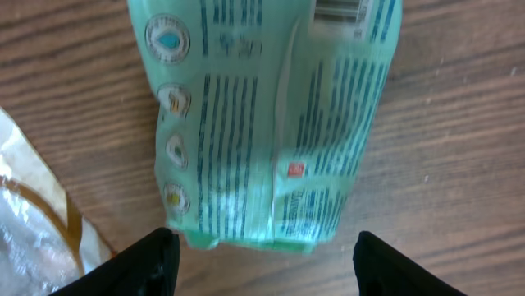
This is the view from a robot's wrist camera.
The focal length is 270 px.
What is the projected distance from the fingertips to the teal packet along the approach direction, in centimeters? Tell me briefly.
Estimated 1.0 cm.
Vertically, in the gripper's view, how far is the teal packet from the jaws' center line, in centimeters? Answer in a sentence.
Moving 5.9 cm up aligns it.
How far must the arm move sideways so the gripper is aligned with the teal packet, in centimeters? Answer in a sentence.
It's 0.2 cm right.
